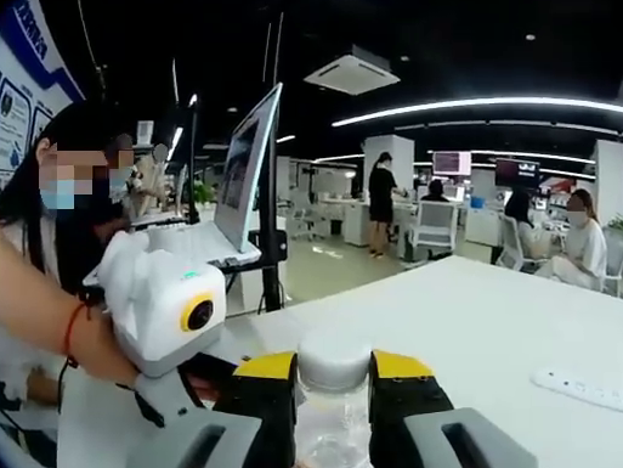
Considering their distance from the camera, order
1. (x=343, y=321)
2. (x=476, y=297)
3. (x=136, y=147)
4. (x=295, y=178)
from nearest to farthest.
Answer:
(x=343, y=321)
(x=476, y=297)
(x=136, y=147)
(x=295, y=178)

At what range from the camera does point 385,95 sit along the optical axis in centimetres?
375.3

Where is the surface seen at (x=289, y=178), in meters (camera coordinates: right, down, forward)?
(-0.480, -1.209, 5.451)

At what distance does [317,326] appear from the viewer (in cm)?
43.6

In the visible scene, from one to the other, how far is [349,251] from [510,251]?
8.441 feet

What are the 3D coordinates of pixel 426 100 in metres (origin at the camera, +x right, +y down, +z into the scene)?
(1.908, -2.299, 3.603)

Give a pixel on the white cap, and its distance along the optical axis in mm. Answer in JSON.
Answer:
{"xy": [333, 364], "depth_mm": 100}

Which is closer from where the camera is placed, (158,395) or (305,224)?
(158,395)

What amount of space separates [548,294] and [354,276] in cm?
245.8

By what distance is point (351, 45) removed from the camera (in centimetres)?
227.4

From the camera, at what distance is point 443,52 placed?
2157mm

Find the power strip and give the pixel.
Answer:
(596,392)

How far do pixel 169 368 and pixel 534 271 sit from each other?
2164mm

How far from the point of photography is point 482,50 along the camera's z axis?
6.011ft

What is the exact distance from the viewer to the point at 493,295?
514 mm

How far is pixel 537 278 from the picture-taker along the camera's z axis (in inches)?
23.24

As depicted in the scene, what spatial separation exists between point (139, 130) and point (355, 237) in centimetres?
422.2

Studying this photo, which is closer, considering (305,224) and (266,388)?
(266,388)

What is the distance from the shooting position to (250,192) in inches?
12.95
